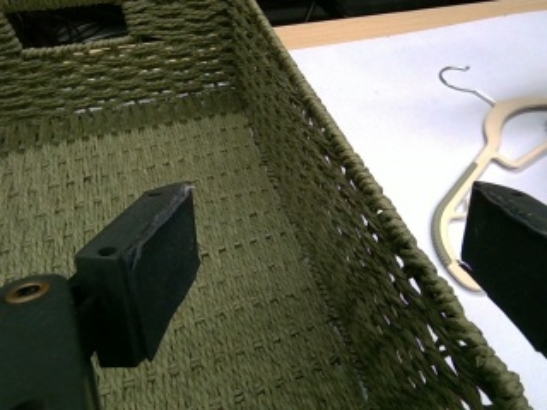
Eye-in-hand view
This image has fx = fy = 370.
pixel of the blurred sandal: No blurred sandal in this image
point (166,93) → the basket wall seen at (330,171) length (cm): 24.3
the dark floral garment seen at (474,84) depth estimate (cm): No dark floral garment in view
